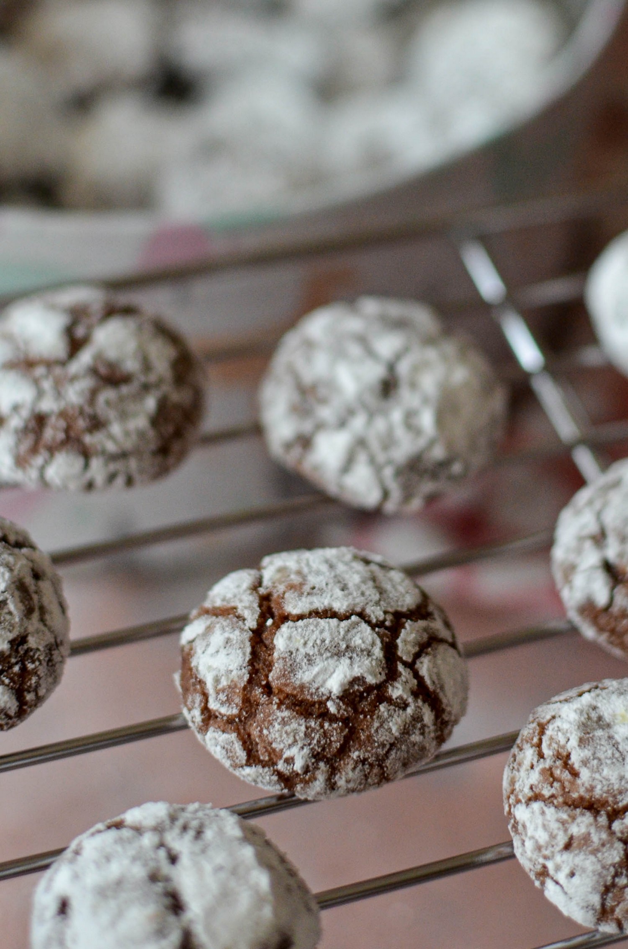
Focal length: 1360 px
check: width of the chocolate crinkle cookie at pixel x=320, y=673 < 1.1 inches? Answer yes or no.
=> No.
